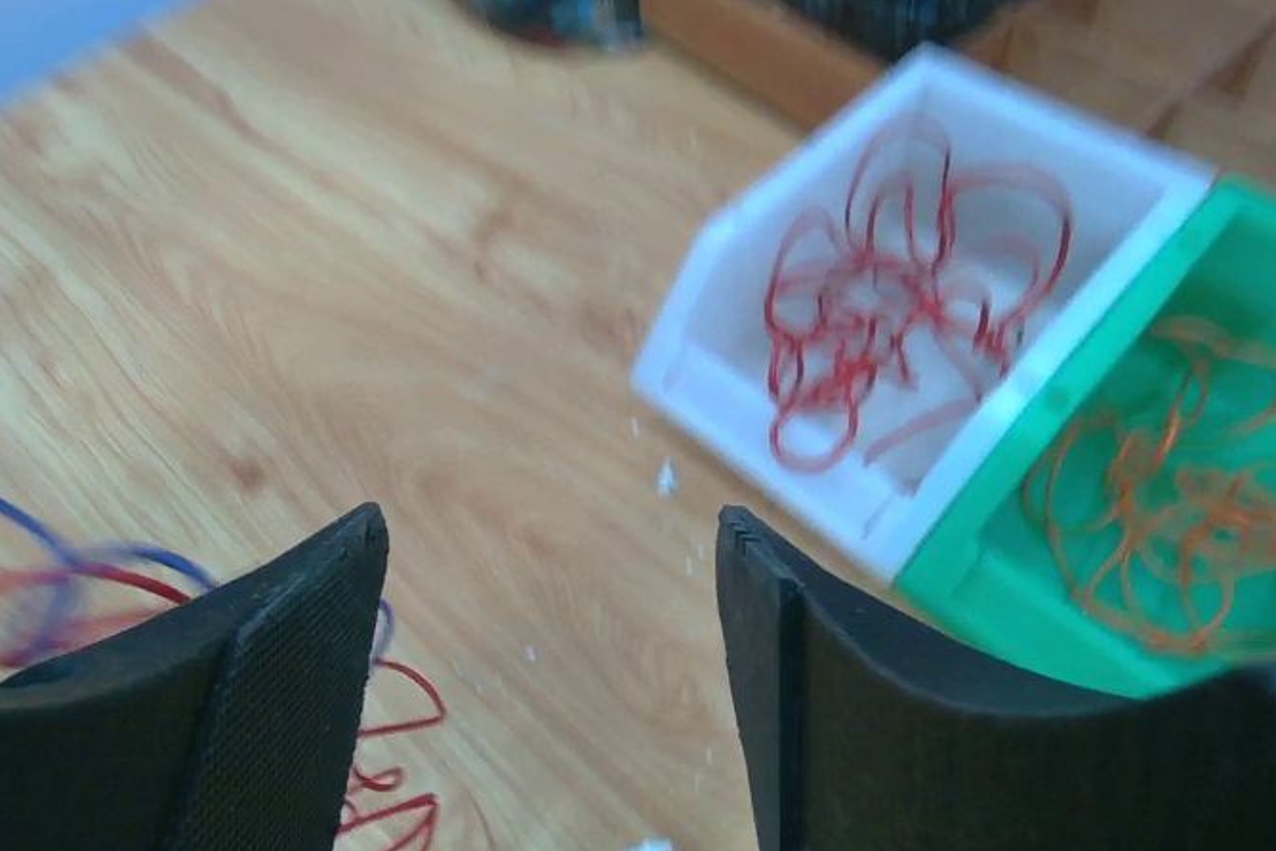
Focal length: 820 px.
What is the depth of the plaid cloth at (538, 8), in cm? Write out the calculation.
Real size ≈ 10.6 cm
Opposite edges: (466, 8), (638, 8)
Size in the image = 638 - 466 = 172 px
Depth = focal length × real size / size in the image = 820 × 10.6 / 172 = 50.5 cm
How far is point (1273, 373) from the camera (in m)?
0.295
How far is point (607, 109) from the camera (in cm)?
45.8
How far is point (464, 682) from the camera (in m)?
0.291
